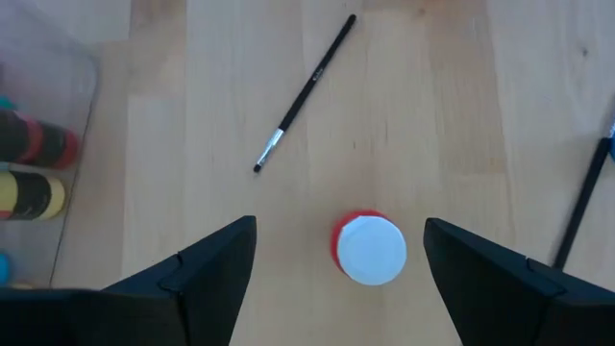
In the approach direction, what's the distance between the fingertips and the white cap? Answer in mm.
10 millimetres.
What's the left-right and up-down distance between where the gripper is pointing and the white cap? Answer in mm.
14 millimetres right and 12 millimetres down.
